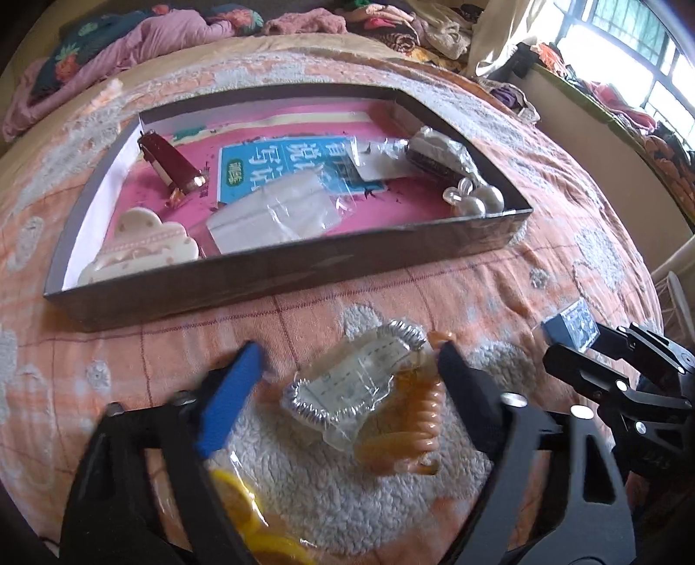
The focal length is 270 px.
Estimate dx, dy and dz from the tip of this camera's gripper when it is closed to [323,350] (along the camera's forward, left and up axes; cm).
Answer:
(-1.1, 1.0, 0.1)

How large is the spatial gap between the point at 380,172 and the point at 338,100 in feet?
0.469

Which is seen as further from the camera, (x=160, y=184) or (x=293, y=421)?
(x=160, y=184)

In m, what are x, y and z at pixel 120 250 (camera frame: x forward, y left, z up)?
(0.100, 0.115, 0.014)

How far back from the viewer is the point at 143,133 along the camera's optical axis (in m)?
0.192

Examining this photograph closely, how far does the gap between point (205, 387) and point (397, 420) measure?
0.076 meters

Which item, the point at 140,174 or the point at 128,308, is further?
the point at 140,174

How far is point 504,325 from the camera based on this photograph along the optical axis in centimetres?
14.7

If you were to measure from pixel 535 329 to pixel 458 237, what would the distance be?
0.285 feet

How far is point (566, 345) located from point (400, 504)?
0.113m

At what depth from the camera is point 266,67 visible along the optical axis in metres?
0.389

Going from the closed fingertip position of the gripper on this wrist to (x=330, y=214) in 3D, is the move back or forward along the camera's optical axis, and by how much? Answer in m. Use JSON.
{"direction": "forward", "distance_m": 0.021}

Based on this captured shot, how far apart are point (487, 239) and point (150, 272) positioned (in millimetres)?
188

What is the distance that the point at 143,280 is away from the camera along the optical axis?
87 millimetres

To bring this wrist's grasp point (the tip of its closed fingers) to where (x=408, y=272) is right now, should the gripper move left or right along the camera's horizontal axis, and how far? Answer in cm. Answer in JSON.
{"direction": "right", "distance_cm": 3.5}

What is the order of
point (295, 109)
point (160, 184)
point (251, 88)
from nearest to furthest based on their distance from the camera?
point (160, 184) < point (251, 88) < point (295, 109)

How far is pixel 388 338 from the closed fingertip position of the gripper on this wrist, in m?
0.027

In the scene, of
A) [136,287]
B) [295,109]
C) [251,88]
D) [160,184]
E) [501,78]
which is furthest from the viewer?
[501,78]

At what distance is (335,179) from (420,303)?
10.7 centimetres

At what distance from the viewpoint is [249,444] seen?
0.303ft

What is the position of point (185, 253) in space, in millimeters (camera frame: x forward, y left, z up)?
(103, 72, 11)

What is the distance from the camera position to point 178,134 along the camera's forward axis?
210 mm

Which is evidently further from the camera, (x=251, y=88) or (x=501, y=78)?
(x=501, y=78)

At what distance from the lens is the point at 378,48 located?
70.3 centimetres

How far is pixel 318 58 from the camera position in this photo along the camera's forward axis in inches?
18.50

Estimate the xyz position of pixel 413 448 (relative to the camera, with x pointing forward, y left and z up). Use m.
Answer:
(0.088, -0.026, -0.068)

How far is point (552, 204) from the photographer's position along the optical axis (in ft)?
0.766
